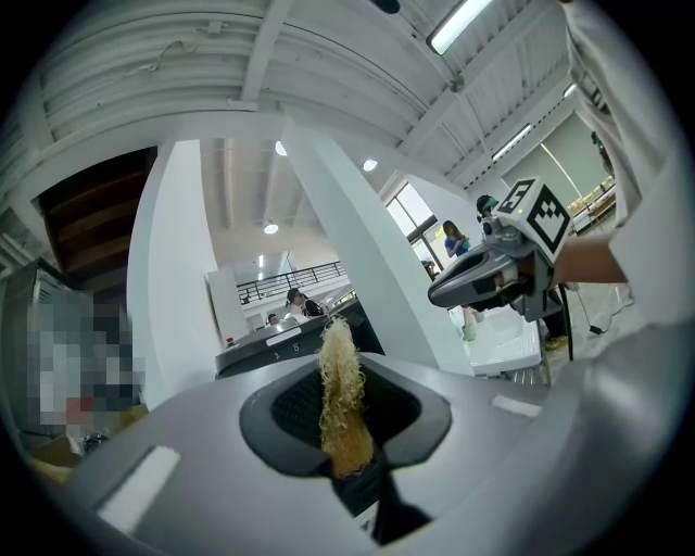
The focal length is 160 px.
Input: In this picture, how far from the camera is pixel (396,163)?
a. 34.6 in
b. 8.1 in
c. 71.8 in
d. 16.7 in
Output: c
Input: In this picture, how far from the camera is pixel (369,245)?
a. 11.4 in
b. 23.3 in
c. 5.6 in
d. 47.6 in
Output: b
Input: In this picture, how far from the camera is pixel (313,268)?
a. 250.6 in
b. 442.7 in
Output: a
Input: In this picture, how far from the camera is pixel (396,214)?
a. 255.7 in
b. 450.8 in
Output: a
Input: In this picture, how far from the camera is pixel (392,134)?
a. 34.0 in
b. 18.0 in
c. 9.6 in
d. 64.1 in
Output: d
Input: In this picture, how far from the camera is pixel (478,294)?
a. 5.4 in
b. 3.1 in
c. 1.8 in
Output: a
